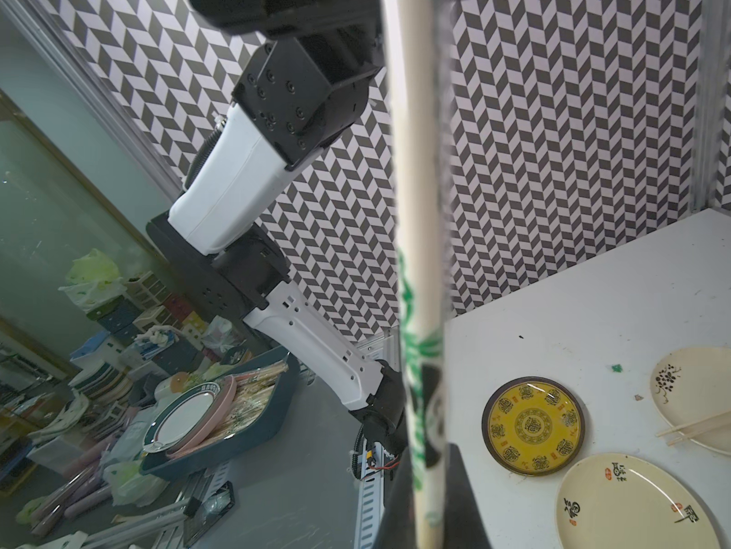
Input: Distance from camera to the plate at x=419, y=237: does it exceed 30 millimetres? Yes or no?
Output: Yes
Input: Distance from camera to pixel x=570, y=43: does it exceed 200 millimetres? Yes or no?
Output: Yes
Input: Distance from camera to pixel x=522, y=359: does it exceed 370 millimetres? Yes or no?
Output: Yes
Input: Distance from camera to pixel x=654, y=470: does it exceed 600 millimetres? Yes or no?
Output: No
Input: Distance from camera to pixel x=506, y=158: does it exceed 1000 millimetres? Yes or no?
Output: No
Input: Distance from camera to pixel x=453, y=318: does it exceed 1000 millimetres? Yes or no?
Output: No
